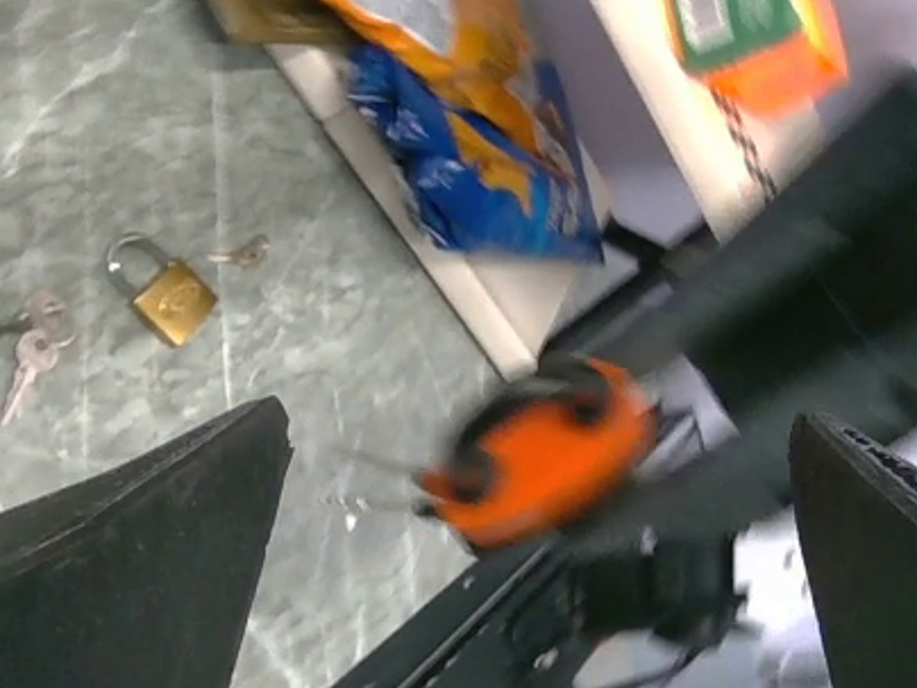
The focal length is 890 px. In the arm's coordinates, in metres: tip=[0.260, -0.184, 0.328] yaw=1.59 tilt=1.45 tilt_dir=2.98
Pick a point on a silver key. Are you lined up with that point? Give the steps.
Silver key: at (37, 353)
Where the gripper would land if lowered vertically: left of the picture
Gap right in the picture ≈ 0.048 m
Gap up in the picture ≈ 0.111 m
Picture right, in the arm's axes = (cos(yaw), sin(yaw)) = (cos(1.59), sin(1.59)) = (-0.019, 1.000)
Picture up, in the arm's axes = (-sin(yaw), cos(yaw)) = (-1.000, -0.019)
Move = gap right × picture right + gap up × picture up = 0.048 × (-0.019, 1.000) + 0.111 × (-1.000, -0.019) = (-0.112, 0.046) m
Goal = tip + move = (0.260, -0.184) + (-0.112, 0.046) = (0.148, -0.138) m
Length of the move = √((-0.112)² + 0.046²) = 0.121 m
Lined up (within 0.02 m)? 0.121 ≥ 0.02, so no
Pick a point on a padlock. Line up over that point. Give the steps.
Padlock: at (173, 303)
Where the gripper would land if lowered vertically: left of the picture
Gap right in the picture ≈ 0.099 m
Gap up in the picture ≈ 0.156 m
Picture right, in the arm's axes = (cos(yaw), sin(yaw)) = (cos(1.59), sin(1.59)) = (-0.019, 1.000)
Picture up, in the arm's axes = (-sin(yaw), cos(yaw)) = (-1.000, -0.019)
Move = gap right × picture right + gap up × picture up = 0.099 × (-0.019, 1.000) + 0.156 × (-1.000, -0.019) = (-0.158, 0.096) m
Goal = tip + move = (0.260, -0.184) + (-0.158, 0.096) = (0.102, -0.088) m
Length of the move = √((-0.158)² + 0.096²) = 0.185 m
Lined up before the move (within 0.02 m)? 0.185 ≥ 0.02, so no
